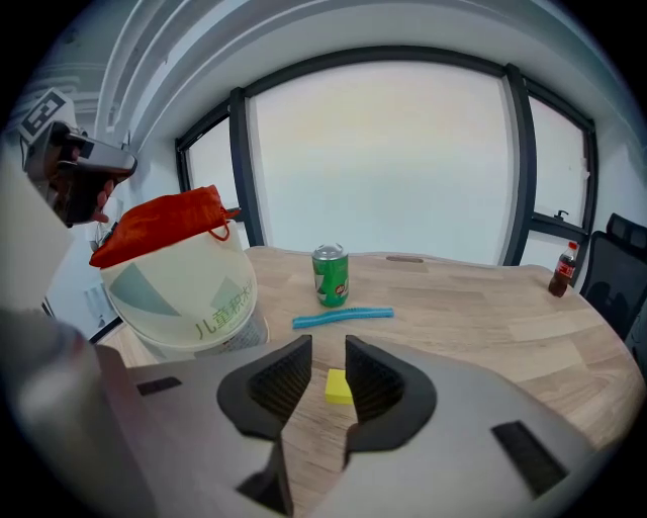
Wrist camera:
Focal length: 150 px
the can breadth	0.061 meters
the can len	0.118 meters
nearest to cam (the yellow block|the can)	the yellow block
